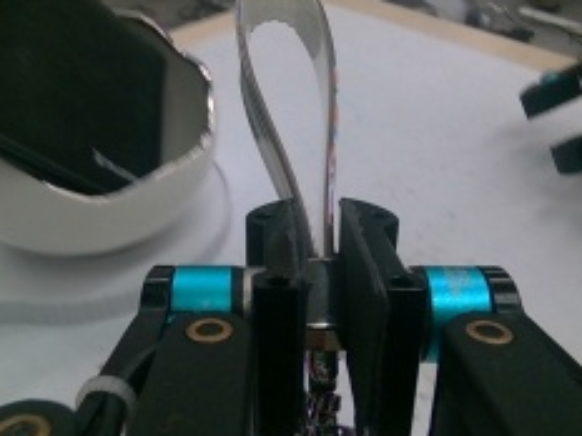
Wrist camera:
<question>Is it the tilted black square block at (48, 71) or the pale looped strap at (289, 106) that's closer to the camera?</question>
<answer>tilted black square block</answer>
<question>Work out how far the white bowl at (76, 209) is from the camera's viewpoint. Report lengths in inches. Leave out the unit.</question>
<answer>8.8</answer>
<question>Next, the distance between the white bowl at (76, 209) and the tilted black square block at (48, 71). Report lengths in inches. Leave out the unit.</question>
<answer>2.2</answer>
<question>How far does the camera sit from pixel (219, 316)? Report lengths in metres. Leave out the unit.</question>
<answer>0.076</answer>
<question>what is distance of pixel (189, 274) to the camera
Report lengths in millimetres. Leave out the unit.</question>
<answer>89</answer>
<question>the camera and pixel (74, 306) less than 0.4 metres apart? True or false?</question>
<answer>True</answer>
